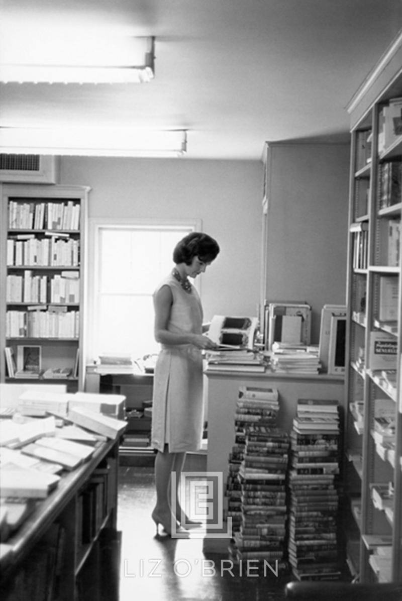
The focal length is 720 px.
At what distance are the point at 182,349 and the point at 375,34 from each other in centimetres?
209

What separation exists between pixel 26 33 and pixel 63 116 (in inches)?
71.3

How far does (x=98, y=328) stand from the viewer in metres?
7.14

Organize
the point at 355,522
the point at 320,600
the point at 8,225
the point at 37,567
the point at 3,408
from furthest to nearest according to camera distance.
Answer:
1. the point at 8,225
2. the point at 355,522
3. the point at 3,408
4. the point at 37,567
5. the point at 320,600

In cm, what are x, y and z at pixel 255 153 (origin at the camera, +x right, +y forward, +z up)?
(49, 652, 132)

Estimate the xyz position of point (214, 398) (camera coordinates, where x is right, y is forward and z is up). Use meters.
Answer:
(0.08, 4.25, -0.57)

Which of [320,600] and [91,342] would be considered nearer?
[320,600]

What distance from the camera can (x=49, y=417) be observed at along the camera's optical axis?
9.45ft

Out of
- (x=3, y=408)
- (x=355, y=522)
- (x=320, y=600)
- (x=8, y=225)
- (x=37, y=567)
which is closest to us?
(x=320, y=600)

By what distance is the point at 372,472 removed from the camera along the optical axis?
3.55 m

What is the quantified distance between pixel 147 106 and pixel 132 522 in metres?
2.69

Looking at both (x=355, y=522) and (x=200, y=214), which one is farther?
(x=200, y=214)

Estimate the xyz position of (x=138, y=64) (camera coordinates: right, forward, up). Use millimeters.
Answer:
(-269, 3113, 1016)

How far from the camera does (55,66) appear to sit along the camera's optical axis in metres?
3.06

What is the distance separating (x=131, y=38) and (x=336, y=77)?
1.19 metres

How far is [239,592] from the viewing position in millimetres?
3717

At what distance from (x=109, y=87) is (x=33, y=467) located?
8.00 feet

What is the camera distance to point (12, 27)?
9.89 ft

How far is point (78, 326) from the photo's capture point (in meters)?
6.62

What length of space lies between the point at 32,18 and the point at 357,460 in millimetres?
2697

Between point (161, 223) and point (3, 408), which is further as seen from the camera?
point (161, 223)

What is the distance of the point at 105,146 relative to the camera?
16.8 feet

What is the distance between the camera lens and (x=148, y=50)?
10.3 feet
